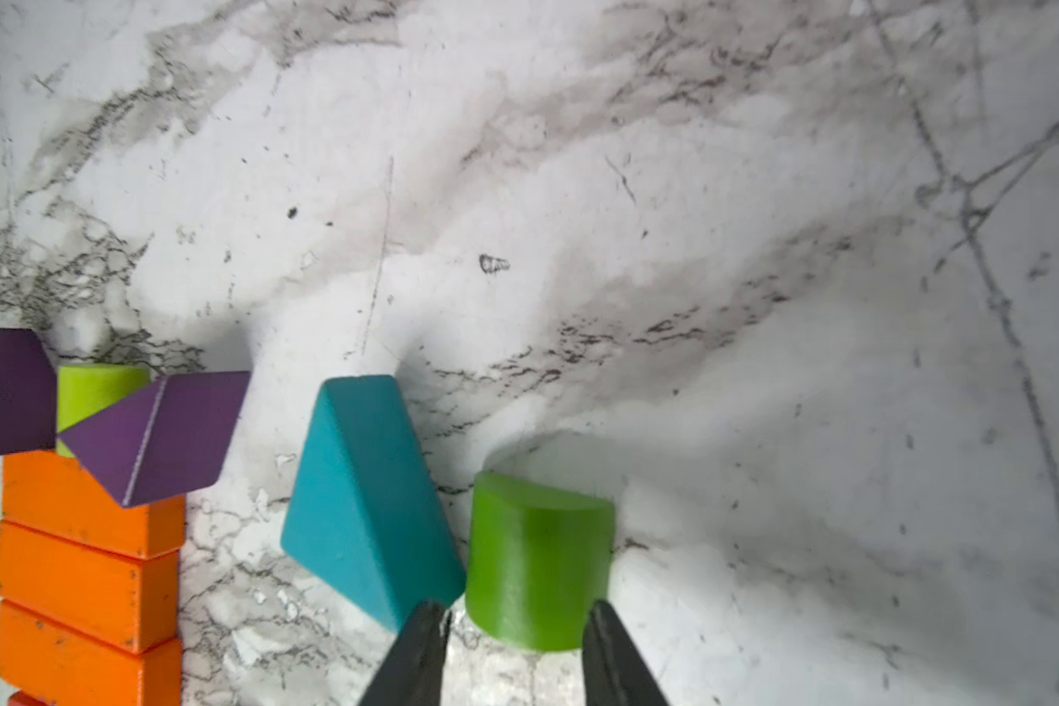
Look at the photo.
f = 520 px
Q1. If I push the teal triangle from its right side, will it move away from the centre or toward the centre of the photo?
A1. away from the centre

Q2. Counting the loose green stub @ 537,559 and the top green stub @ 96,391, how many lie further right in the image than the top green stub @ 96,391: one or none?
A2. one

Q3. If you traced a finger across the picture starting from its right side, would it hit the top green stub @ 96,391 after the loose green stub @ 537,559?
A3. yes

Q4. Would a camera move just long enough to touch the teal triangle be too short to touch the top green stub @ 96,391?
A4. yes

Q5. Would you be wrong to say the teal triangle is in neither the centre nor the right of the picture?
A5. no

